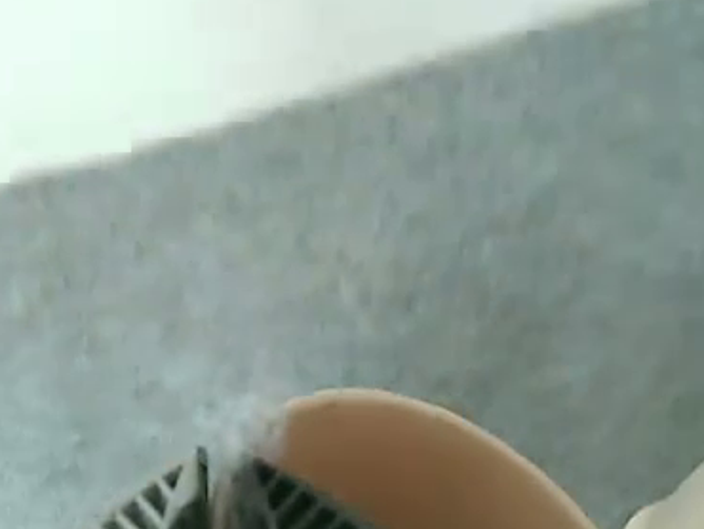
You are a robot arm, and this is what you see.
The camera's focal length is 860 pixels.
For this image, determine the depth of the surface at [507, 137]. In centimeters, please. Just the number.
40.8
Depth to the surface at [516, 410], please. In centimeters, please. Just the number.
34.8
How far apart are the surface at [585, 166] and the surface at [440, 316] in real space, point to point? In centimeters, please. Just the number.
9.6
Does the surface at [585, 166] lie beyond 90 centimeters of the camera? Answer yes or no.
no
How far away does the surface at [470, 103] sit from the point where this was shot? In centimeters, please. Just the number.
41.9
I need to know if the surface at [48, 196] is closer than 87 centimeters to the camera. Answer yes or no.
yes
